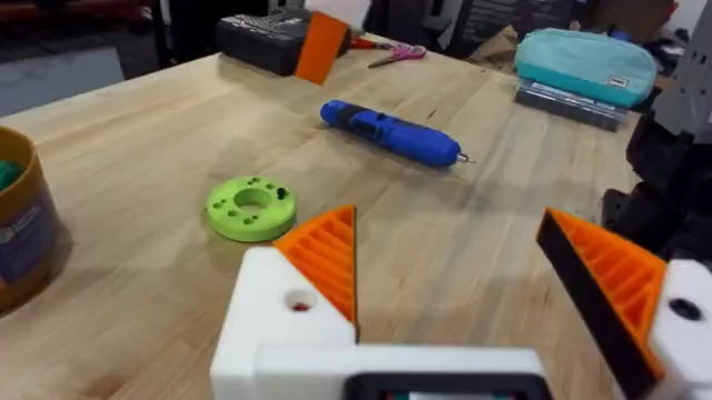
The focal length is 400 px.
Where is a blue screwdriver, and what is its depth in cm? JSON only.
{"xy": [389, 132], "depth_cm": 54.0}
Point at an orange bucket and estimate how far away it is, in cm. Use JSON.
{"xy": [22, 227], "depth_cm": 28.0}
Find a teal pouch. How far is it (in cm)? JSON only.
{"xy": [579, 67], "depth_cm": 74.0}
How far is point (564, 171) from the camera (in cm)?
58.5
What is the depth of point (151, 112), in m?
0.561
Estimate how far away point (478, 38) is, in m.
1.579
